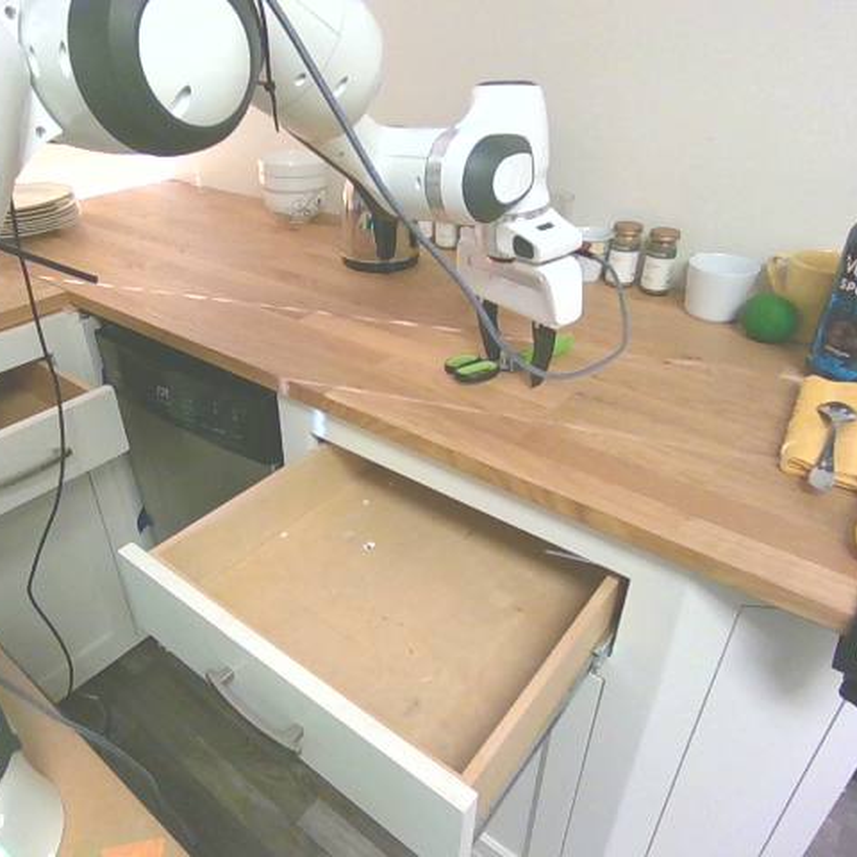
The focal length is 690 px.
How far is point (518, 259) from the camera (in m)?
0.770
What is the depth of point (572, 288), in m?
0.754
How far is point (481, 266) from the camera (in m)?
0.861
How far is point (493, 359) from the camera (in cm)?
92.8
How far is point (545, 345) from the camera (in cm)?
82.7
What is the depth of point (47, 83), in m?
0.370
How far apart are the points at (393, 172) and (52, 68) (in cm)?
40.3
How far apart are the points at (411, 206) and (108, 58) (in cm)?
42.4
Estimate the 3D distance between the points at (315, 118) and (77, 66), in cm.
20.6
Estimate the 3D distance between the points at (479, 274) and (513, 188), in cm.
18.7
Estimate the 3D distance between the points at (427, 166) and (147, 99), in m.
0.387
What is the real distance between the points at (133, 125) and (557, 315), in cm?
52.1
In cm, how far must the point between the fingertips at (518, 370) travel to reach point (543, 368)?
5.6
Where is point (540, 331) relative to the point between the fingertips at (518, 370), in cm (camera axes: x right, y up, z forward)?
0.6, 3.9, -9.1
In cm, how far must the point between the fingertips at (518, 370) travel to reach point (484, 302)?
10.0
